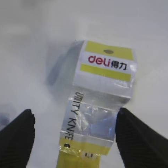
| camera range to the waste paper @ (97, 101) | 4.7 in |
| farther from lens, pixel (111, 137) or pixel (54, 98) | pixel (54, 98) |
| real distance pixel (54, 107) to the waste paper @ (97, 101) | 1.9 in |
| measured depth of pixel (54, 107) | 6.0 in |
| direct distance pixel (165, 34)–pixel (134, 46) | 0.9 in |
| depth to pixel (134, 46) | 5.2 in |
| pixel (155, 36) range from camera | 5.1 in |
